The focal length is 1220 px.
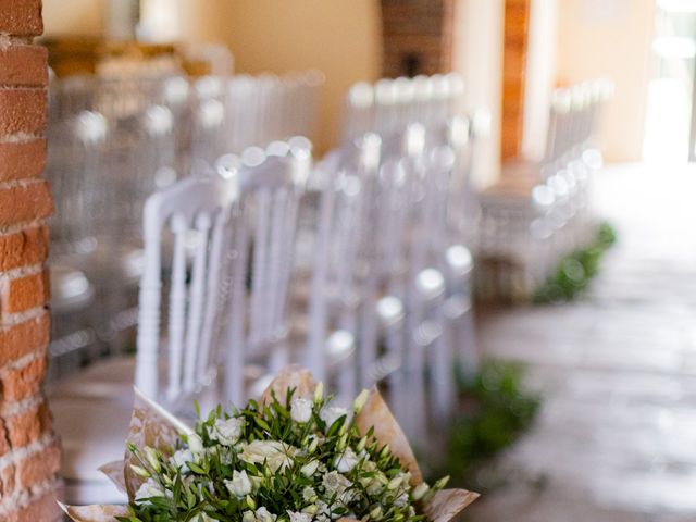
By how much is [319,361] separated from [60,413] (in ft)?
2.88

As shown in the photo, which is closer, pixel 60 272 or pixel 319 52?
pixel 60 272

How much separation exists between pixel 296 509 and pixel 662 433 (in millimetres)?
2966

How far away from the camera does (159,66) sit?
7.91m

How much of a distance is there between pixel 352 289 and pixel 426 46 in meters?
4.16

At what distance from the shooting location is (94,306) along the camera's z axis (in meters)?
4.16

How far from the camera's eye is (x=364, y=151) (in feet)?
10.7

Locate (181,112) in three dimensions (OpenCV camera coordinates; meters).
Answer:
(-0.67, -0.60, 4.89)

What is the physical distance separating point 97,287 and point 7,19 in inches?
96.7

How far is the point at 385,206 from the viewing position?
3.59 m

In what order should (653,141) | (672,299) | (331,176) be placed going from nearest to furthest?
(331,176), (672,299), (653,141)

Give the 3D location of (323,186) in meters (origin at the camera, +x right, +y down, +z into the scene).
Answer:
(-0.06, -0.19, 3.06)

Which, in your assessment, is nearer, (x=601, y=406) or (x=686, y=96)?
(x=601, y=406)

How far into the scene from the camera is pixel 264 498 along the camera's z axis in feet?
4.20

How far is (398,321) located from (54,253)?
1.12m

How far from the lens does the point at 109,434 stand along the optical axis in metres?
2.20

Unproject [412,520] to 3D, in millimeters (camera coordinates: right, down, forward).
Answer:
(71, 286, 1345)

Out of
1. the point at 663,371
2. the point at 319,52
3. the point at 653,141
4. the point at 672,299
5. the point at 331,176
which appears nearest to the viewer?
the point at 331,176

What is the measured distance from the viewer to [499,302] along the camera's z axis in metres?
6.04

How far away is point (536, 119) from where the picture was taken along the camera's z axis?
9695mm

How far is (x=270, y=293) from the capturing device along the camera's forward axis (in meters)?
2.81

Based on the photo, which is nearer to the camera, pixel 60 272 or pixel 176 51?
pixel 60 272

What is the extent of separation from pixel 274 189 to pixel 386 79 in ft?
16.4
